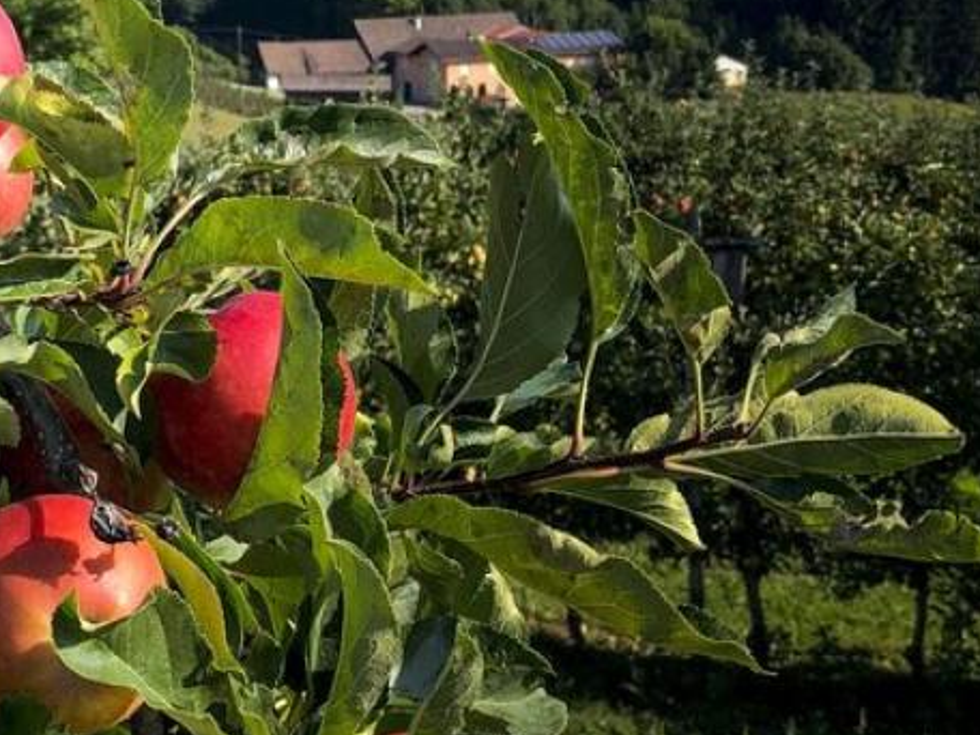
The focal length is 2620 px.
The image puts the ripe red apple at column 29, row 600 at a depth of 79 centimeters.
